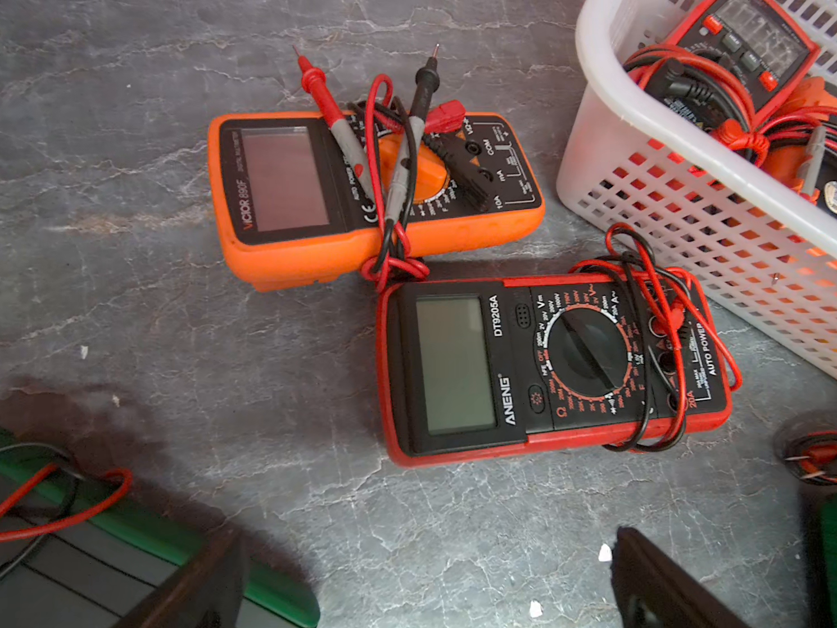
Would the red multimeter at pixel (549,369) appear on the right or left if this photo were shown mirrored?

Left

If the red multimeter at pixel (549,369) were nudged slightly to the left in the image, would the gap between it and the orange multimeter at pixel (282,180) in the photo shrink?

Yes

